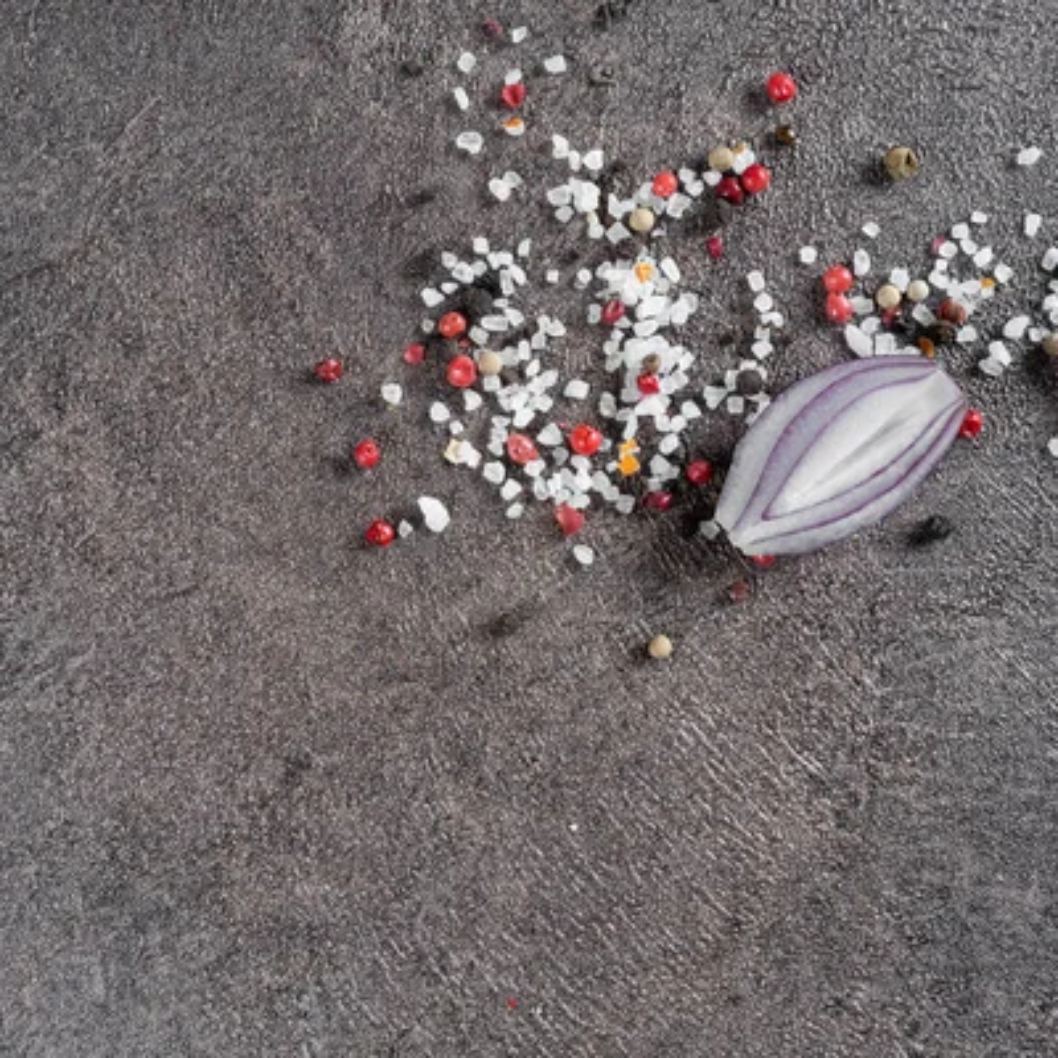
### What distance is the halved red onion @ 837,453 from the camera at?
34.0 centimeters

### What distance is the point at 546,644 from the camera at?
35.3 centimeters

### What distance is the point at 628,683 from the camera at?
35.4 centimeters

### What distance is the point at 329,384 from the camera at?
35.1 centimeters

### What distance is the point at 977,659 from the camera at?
35.5 centimeters

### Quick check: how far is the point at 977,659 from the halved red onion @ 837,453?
4.9 centimeters

